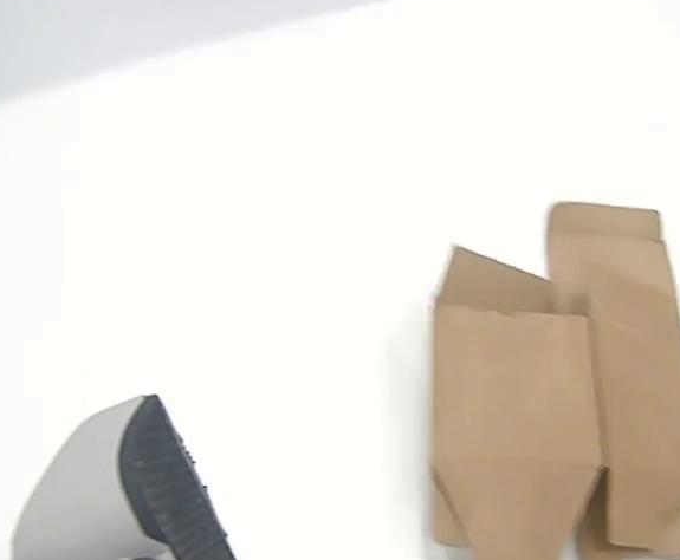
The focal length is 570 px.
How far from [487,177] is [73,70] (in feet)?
4.249

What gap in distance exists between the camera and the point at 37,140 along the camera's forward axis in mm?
401

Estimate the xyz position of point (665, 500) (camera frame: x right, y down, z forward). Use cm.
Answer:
(15.3, 10.0, 23.1)

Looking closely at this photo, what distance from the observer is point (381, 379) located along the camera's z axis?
295 millimetres

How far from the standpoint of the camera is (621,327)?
29.0 cm

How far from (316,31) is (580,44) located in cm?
19.5

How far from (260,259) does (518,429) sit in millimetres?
177

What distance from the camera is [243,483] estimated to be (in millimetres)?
266

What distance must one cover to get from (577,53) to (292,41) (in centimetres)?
20.8

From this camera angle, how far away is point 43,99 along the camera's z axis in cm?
41.9

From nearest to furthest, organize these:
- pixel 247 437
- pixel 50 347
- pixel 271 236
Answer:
pixel 247 437 < pixel 50 347 < pixel 271 236

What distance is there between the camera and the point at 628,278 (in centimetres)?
31.8

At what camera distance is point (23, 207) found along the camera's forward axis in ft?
1.212

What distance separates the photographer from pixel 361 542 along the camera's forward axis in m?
0.246

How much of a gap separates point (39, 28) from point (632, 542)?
165.6 cm

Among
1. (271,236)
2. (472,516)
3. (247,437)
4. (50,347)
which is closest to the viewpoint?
(472,516)

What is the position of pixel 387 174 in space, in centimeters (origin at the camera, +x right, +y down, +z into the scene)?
(3.0, -6.5, 37.7)

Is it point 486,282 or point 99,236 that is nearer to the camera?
point 486,282

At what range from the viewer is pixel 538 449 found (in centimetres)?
23.0

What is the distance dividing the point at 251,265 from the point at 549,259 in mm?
172

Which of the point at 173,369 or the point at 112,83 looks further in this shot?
the point at 112,83

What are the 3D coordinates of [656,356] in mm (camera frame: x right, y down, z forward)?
(169, 36, 280)

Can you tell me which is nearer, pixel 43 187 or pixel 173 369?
pixel 173 369
